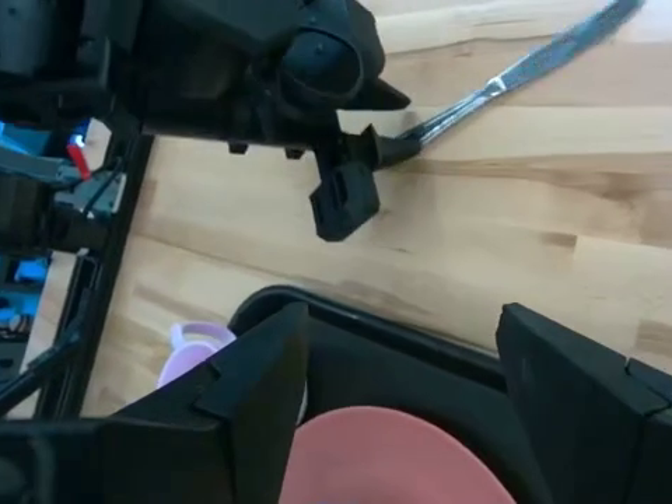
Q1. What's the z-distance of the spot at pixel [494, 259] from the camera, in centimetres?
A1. About 31.5 cm

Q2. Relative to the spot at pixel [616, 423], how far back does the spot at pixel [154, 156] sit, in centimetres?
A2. About 53.8 cm

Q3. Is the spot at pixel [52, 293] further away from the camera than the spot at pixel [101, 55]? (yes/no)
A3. Yes

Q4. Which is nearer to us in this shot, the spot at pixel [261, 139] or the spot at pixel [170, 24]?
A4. The spot at pixel [170, 24]

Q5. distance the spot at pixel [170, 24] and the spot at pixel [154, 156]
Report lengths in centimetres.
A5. About 43.5 cm

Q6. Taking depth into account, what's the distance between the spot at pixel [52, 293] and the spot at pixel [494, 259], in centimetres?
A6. About 63.9 cm

